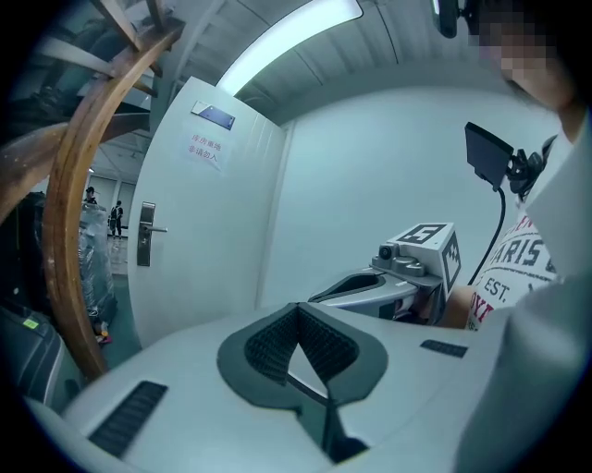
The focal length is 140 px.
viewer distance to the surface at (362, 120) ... 74.8 cm
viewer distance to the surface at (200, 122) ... 63.5 cm
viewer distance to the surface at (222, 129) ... 74.9 cm
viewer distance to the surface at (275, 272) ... 105.2 cm
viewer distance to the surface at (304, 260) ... 92.2 cm
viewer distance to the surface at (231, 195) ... 88.4 cm
